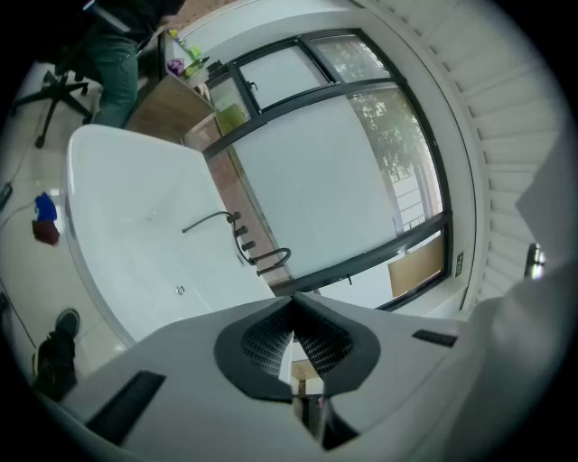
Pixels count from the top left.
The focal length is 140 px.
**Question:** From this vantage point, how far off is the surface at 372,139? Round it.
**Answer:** 109 cm

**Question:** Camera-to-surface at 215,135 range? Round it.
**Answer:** 115 cm

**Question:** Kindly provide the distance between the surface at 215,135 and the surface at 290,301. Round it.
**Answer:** 167 cm

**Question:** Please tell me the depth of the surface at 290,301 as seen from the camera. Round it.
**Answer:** 10 cm

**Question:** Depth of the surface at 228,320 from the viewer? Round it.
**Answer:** 7 cm

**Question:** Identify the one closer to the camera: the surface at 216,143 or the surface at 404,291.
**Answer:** The surface at 216,143

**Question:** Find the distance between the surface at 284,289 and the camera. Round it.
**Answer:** 138 cm

